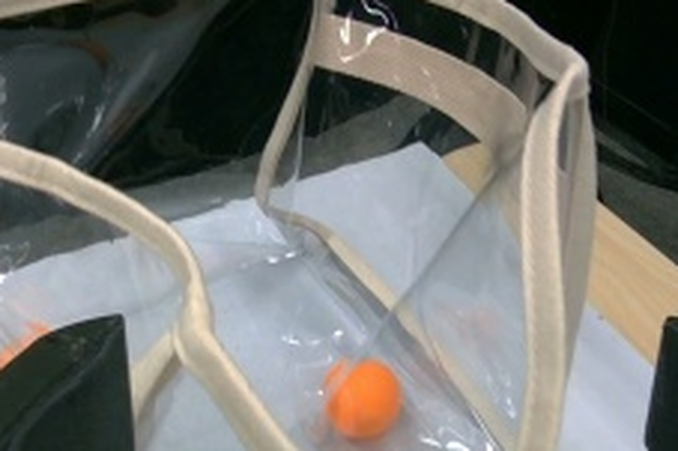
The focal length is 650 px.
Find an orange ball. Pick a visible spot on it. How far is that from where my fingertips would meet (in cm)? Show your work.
Where the fingertips would meet: at (387, 348), depth ≈ 11.2 cm
Orange ball: at (362, 386), depth ≈ 31.7 cm
Ahead = object depth - fingertip depth = 31.7 - 11.2 = 20.5 cm
Right of the fingertips ≈ 0.4 cm
Down from the fingertips ≈ 3.1 cm
Distance = sqrt(ahead^2 + right^2 + down^2) = sqrt(20.5^2 + 0.4^2 + 3.1^2) = 20.7 cm
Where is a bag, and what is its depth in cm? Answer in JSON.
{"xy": [246, 147], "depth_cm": 35.8}
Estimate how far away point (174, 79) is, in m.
0.301
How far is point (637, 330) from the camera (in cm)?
41.4
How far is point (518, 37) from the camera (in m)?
0.239
